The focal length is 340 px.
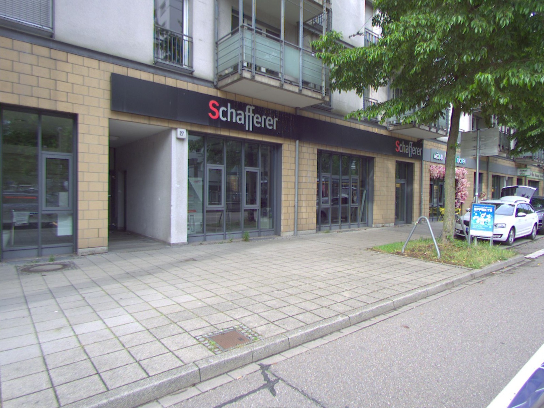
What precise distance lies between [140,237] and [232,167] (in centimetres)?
1026

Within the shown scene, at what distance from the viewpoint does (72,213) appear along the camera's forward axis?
25.3 ft

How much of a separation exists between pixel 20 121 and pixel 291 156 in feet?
24.4

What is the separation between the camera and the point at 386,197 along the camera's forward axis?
15.0 meters

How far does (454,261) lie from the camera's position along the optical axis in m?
7.47

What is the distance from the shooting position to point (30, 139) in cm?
1107

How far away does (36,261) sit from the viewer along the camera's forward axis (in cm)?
680

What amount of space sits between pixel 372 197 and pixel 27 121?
12233 mm

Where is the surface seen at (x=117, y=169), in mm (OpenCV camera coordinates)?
(-5686, -1213, 12554)

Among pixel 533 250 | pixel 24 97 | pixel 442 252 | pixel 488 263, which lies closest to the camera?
pixel 24 97

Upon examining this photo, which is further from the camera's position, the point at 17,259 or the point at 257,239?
the point at 257,239

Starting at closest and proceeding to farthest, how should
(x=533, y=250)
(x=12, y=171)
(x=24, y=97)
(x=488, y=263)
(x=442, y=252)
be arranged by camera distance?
1. (x=24, y=97)
2. (x=488, y=263)
3. (x=442, y=252)
4. (x=12, y=171)
5. (x=533, y=250)

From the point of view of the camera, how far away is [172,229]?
8.84m

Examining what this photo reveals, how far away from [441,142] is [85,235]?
1750 cm

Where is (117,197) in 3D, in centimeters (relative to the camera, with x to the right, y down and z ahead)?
(-573, -24, 1263)

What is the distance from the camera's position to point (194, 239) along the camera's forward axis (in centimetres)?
958

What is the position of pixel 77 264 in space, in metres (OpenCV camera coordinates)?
(-3.77, 1.12, 6.63)

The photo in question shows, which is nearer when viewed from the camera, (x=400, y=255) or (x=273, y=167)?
(x=400, y=255)

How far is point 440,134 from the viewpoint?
1588cm

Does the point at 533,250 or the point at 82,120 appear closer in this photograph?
the point at 82,120

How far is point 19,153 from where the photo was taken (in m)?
9.19

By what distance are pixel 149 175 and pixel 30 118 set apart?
3119 millimetres

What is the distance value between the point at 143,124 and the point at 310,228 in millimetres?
6376
